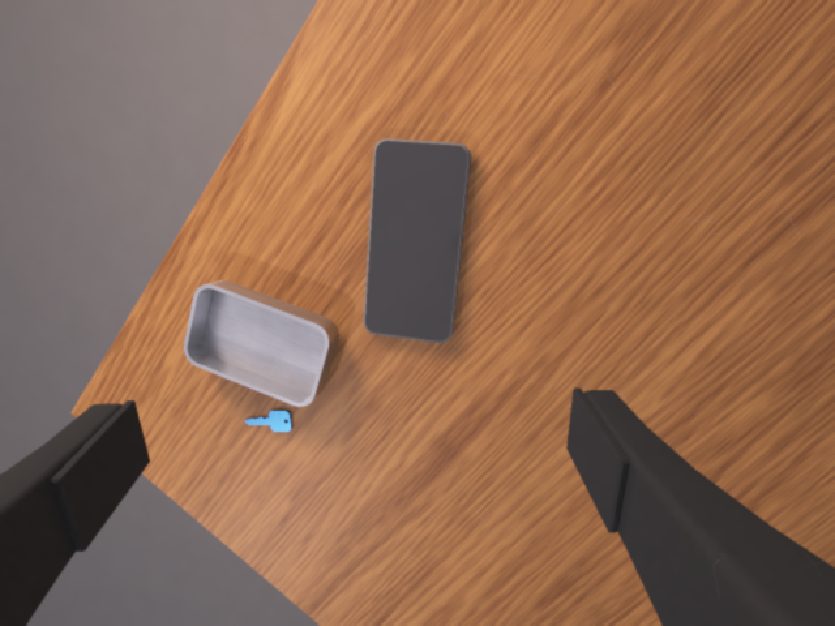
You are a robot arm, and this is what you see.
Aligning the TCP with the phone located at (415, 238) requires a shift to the right.
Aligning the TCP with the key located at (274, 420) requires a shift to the left.
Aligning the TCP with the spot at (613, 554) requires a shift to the right.
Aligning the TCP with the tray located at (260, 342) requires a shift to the left.
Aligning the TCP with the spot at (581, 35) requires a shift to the right.
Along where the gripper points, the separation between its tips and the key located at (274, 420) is 284 millimeters.
